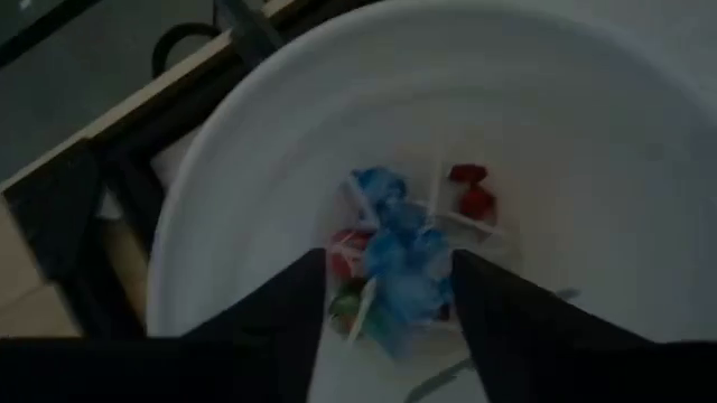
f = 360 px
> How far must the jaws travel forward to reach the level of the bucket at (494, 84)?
1.1 inches.
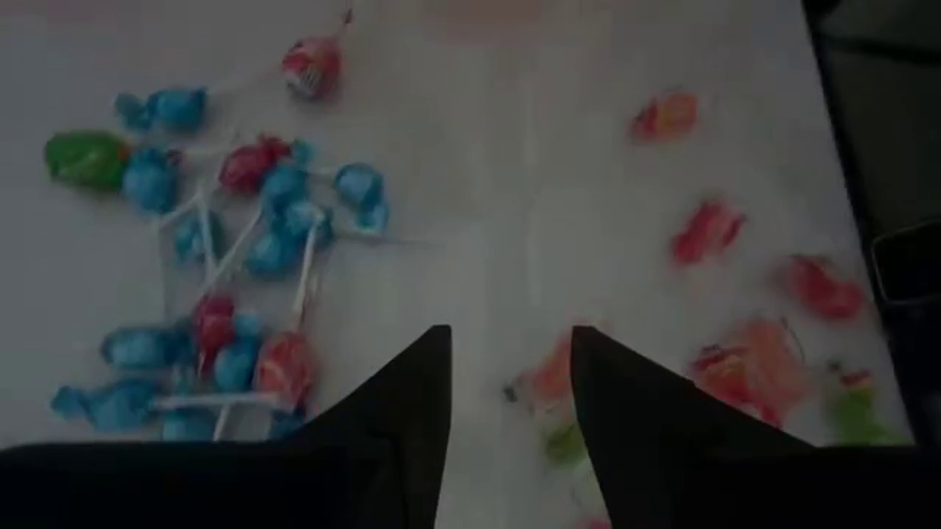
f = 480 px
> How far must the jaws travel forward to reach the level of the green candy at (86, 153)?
4.8 inches.
